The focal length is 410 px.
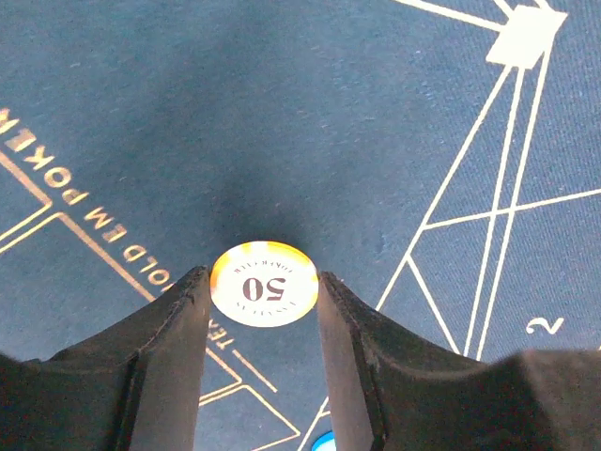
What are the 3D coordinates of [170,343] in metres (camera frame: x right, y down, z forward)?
(-0.028, 0.026, 0.086)

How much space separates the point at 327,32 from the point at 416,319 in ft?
0.437

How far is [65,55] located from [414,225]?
132mm

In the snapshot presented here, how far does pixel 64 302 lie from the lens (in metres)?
0.164

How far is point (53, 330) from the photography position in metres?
0.172

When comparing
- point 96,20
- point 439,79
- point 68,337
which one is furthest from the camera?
point 68,337

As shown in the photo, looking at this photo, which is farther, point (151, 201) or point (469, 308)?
point (469, 308)

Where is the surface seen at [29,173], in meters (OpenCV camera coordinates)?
(-0.092, -0.018, 0.131)

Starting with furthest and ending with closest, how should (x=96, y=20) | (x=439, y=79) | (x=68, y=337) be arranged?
(x=68, y=337) → (x=439, y=79) → (x=96, y=20)

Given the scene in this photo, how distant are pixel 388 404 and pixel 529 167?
0.403 ft

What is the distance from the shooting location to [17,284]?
156 mm

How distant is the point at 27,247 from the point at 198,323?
0.081 metres

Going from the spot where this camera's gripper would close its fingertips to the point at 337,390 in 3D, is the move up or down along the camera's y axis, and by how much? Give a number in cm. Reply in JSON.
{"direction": "down", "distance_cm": 2.5}

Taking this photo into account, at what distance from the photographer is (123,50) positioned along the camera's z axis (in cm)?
11.4

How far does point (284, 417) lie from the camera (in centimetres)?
22.9

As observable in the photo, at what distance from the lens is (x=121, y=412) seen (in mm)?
58

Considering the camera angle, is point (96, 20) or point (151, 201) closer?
point (96, 20)

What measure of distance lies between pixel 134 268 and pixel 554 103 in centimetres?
16.2

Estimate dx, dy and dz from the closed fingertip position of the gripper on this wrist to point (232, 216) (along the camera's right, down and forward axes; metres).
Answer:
(-0.012, -0.022, 0.001)

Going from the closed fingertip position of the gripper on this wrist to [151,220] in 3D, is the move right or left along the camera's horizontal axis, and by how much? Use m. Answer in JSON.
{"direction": "left", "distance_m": 0.041}

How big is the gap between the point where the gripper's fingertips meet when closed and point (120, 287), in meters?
0.063

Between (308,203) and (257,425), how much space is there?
5.89 inches

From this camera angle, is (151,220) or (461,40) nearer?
(461,40)

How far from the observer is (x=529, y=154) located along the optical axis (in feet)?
0.492

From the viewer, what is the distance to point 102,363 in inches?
2.51

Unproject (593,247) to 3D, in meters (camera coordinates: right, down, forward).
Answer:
(0.124, 0.009, 0.180)

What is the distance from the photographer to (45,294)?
0.526 feet
